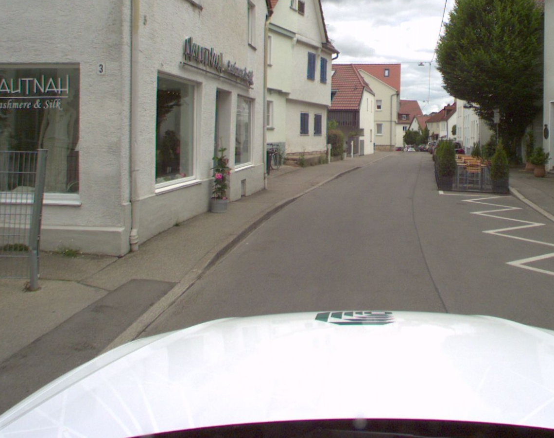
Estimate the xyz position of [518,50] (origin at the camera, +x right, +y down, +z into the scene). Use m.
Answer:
(10.35, -6.98, 18.05)

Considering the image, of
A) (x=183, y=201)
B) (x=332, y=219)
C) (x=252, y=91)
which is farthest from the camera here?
(x=252, y=91)

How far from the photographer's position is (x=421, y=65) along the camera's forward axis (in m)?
32.7

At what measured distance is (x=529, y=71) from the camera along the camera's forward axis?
18.1 m

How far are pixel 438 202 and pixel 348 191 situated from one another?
10.1 feet

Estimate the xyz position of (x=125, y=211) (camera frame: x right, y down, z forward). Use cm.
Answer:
(-179, -13, 617)

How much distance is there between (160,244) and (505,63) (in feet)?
56.8

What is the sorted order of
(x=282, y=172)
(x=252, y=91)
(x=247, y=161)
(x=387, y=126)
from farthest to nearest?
(x=387, y=126), (x=282, y=172), (x=247, y=161), (x=252, y=91)

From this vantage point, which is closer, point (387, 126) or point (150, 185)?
point (150, 185)

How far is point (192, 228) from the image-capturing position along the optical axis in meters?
7.35

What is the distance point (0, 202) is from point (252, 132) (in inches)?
259

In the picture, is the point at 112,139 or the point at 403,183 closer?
the point at 112,139

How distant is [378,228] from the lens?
7.78 m

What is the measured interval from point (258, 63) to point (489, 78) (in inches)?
468

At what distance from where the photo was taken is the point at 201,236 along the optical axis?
701 cm

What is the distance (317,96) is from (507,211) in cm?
1569

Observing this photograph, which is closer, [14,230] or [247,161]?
[14,230]

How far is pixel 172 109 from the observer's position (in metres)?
13.0

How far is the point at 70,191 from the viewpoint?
653cm

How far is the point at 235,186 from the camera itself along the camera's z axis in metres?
10.5

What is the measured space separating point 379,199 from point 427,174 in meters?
8.54

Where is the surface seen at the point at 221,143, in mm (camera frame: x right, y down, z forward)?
(-1117, -1590, 10087)

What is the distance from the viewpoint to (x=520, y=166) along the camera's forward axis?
69.0 ft
